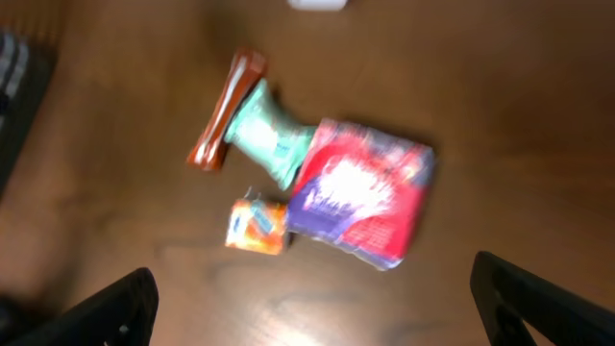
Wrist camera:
Operator check: the small orange packet at (257,234) left or right of TCP? left
What's the straight-line gap from fingertip to the teal packet at (265,134)? 0.301m
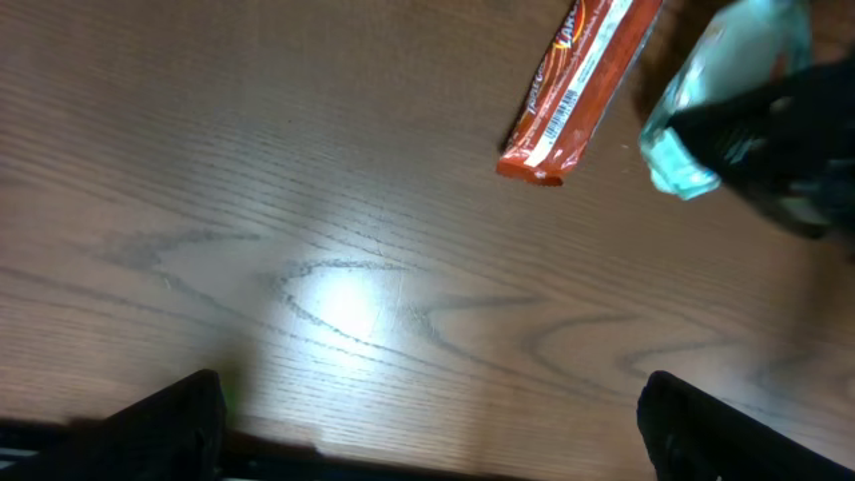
Operator check: the packet at (604,31) left or right of TCP? right
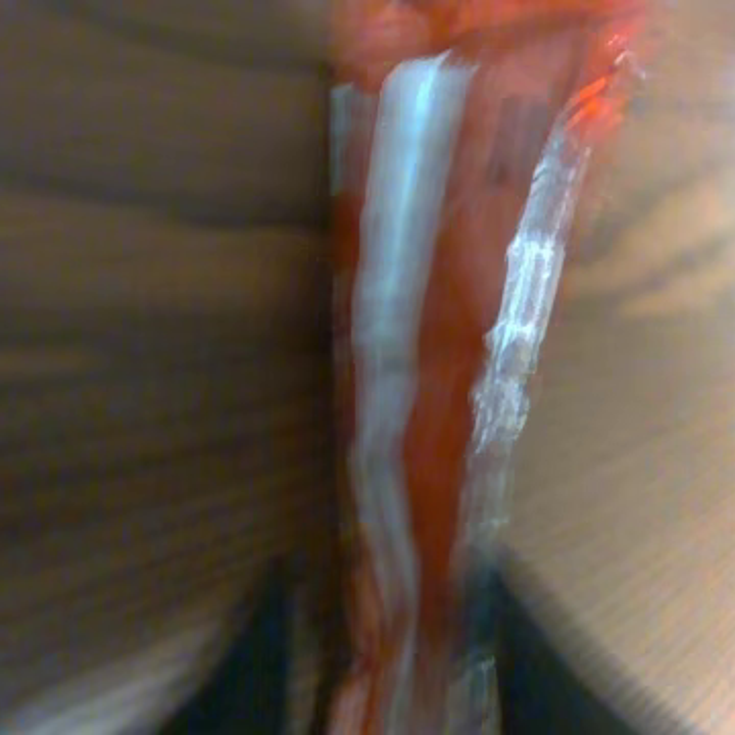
Operator check: the red snack wrapper left or right of TCP? right
